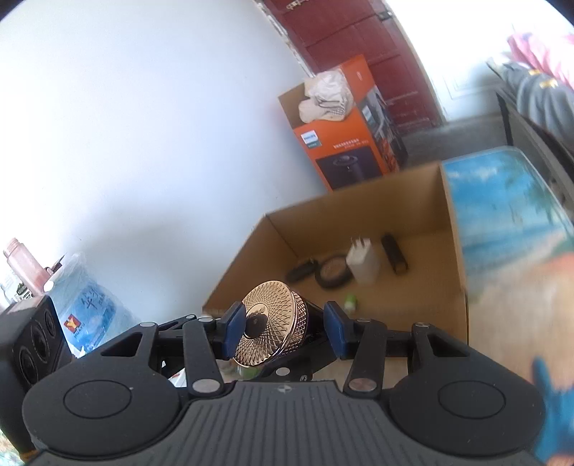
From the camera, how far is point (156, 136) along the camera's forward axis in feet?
2.931

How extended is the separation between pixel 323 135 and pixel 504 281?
4.073 ft

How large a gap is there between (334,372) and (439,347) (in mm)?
234

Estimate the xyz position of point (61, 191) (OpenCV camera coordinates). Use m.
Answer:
(-0.717, -0.171, 0.620)

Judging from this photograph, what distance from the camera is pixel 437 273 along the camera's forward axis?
0.304 metres

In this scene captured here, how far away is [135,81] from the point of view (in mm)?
808

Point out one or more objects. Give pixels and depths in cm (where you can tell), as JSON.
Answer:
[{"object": "gold lid", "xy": [269, 323], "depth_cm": 13.9}, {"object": "black speaker", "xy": [32, 344]}, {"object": "round compact", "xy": [334, 272], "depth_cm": 41.2}, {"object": "white charger", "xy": [364, 262], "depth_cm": 34.0}, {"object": "water bottle", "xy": [86, 308]}, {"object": "box", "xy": [456, 251], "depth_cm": 18.4}]

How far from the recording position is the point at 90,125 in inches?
27.06

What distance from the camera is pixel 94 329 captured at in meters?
0.473

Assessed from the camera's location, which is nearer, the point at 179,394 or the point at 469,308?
the point at 179,394

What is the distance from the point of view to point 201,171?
1.038 metres

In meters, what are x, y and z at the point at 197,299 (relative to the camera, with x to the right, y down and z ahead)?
(-0.339, 0.212, 0.975)

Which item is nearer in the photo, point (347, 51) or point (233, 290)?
point (233, 290)

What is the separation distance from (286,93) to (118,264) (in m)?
1.200

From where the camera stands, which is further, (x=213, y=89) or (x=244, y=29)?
(x=244, y=29)

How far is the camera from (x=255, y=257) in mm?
426

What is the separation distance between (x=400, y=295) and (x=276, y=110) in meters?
1.412

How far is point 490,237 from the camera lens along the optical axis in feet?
0.941
